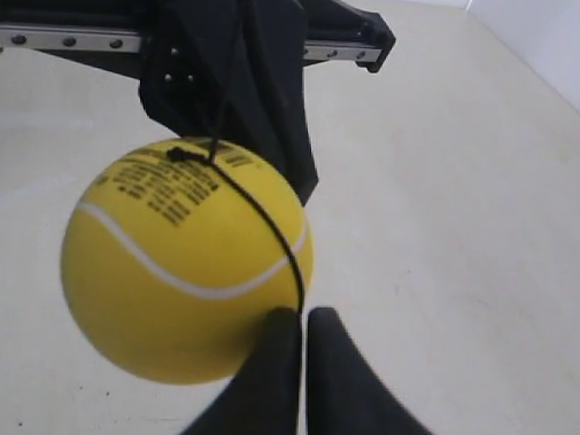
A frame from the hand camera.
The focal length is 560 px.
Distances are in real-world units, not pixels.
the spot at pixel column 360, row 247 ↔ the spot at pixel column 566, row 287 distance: 178 mm
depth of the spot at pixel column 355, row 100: 644 mm
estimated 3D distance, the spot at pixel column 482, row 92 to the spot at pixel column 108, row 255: 717 mm
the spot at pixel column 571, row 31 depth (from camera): 759 mm
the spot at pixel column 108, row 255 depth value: 110 mm
